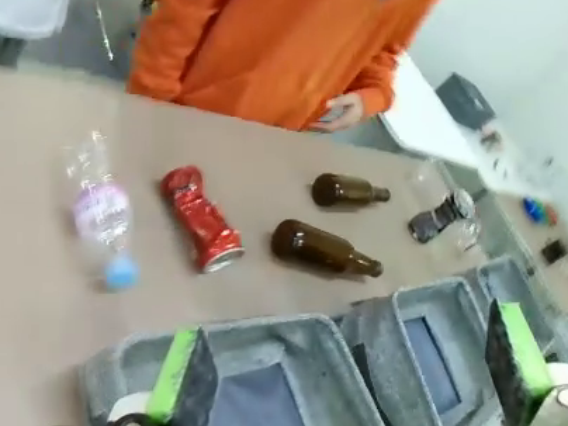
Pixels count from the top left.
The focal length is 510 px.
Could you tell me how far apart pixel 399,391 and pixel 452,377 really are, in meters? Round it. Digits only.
0.26
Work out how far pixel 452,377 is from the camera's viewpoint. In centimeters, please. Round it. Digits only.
77
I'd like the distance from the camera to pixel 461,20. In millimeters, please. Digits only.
2772
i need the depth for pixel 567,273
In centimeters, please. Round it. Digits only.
212
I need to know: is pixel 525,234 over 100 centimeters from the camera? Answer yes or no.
Yes.
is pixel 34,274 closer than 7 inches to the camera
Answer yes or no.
No.
